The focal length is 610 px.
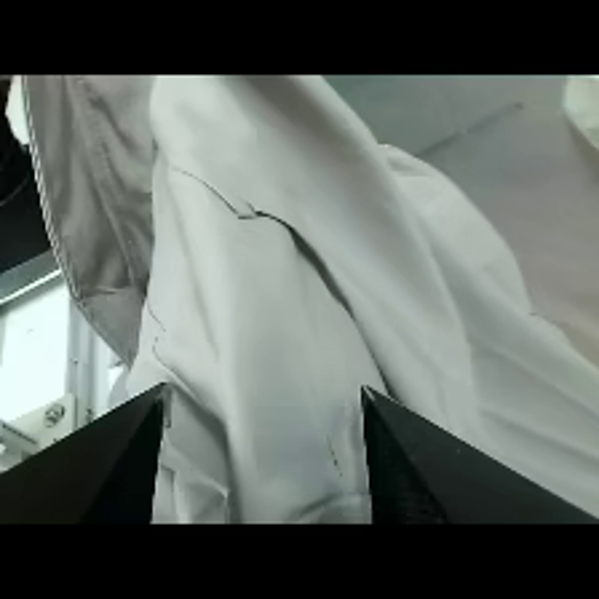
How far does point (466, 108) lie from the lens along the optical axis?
20.01 inches

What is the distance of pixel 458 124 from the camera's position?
50.3cm

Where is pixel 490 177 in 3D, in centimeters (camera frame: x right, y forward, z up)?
(17.2, 45.8, 11.6)

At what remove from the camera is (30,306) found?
66.1 cm

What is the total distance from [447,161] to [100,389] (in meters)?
0.348

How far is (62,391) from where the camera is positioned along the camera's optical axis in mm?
559

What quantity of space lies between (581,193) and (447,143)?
0.121m

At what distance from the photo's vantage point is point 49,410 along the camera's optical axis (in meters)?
0.539

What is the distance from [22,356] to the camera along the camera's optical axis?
618mm

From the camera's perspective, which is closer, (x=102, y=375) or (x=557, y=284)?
(x=557, y=284)

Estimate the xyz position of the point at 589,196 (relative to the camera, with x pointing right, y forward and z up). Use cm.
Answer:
(21.8, 40.7, 9.0)

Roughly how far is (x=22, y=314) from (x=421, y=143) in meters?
0.439

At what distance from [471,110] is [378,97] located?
98 millimetres

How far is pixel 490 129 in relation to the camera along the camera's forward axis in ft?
1.586

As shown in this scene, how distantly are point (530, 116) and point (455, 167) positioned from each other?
66mm

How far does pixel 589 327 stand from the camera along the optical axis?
14.20 inches

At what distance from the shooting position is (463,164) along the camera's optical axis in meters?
0.478

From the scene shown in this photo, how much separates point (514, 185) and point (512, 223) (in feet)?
0.113

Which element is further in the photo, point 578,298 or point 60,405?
point 60,405

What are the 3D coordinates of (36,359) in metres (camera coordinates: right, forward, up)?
(-0.221, 0.605, -0.027)

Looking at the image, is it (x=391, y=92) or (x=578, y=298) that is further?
(x=391, y=92)
